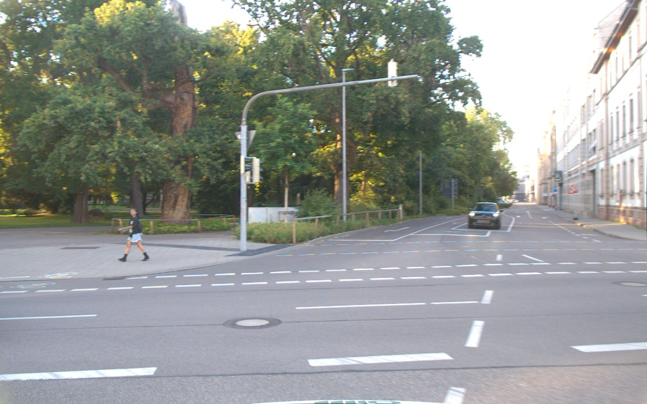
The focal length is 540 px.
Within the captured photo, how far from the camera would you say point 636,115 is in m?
32.3

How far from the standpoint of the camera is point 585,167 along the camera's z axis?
174ft

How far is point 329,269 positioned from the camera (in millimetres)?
14103

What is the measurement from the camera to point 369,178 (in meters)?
39.9

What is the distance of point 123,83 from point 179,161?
5.20 m

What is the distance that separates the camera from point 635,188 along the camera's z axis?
32761 millimetres

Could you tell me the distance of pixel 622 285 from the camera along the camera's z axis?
34.1 ft

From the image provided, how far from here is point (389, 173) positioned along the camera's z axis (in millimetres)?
38287

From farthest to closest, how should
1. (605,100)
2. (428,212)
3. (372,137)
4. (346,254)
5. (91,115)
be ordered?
(428,212) > (605,100) > (372,137) > (91,115) > (346,254)

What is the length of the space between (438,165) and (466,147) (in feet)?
38.0

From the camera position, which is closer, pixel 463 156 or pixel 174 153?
pixel 174 153

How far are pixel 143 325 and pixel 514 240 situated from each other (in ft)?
59.1

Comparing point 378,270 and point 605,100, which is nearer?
point 378,270

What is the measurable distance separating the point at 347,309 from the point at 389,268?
5486 millimetres

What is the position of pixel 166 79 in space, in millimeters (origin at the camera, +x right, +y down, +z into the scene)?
(-10888, -7590, 36428)

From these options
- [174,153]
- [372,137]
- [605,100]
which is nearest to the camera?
[174,153]

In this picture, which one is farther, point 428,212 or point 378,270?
point 428,212

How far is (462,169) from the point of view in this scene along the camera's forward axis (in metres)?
63.7

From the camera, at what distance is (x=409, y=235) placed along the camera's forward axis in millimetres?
25574

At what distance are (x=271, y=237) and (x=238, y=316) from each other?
13.7 m

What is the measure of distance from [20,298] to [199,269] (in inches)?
189

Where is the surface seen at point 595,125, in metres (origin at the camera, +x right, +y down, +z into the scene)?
(23.60, -6.20, 48.22)

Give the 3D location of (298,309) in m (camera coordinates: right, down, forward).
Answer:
(-0.48, 1.66, 8.51)
